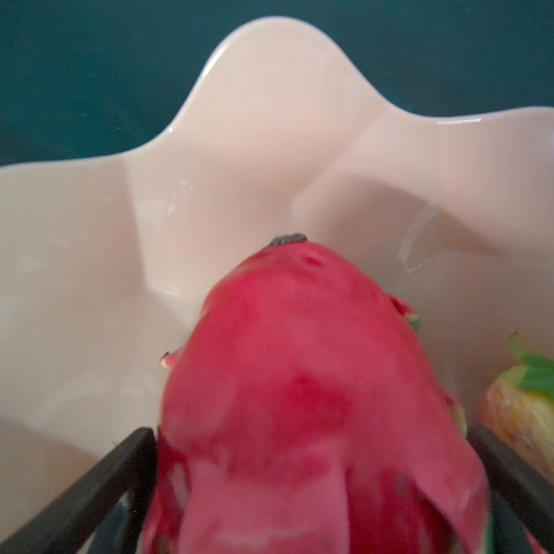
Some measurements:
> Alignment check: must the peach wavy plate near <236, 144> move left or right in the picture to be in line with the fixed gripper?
right
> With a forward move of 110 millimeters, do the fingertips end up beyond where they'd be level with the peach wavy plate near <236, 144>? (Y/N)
Y
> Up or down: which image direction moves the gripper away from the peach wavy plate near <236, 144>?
down
